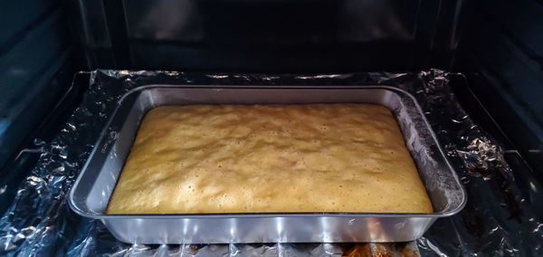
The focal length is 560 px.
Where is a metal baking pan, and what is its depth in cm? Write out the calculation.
Position in the image: (264, 223)
Opposite edges: (80, 175), (457, 177)
Size in pixels = √((457 − 80)² + (177 − 175)²) = 377 px
Actual size ≈ 34.4 cm
Distance from the camera = focal length × actual size / size in pixels = 560 × 34.4 / 377 = 51.1 cm
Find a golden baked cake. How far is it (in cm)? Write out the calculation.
Position in the image: (270, 161)
Opposite edges: (126, 164), (411, 158)
Size in pixels = √((411 − 126)² + (164 − 158)²) = 285 px
Actual size ≈ 28.5 cm
Distance from the camera = focal length × actual size / size in pixels = 560 × 28.5 / 285 = 56.0 cm
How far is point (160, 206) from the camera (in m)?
0.519
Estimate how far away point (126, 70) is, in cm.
68.8
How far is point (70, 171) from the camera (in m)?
0.559
